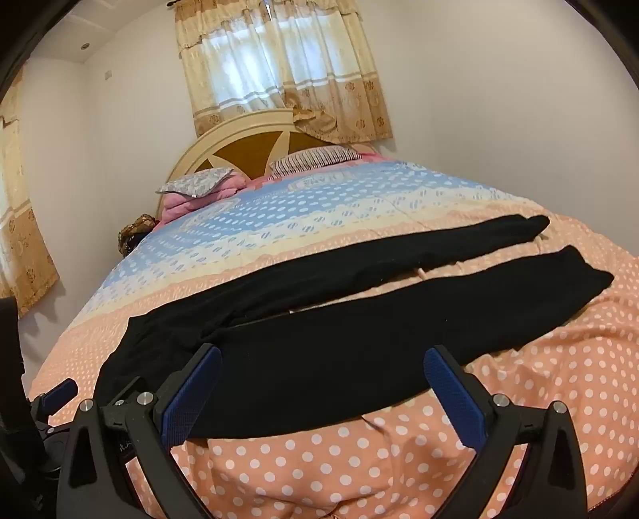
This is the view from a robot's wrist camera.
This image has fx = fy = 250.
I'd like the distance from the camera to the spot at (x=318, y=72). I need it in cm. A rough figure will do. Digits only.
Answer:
141
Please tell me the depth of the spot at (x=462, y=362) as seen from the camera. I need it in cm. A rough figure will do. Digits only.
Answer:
19
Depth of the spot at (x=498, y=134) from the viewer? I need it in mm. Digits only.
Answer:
1019
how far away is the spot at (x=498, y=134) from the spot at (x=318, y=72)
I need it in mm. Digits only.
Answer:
1355
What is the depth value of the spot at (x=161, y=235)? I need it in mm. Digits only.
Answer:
1056
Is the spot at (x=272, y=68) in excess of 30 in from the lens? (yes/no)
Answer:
Yes.
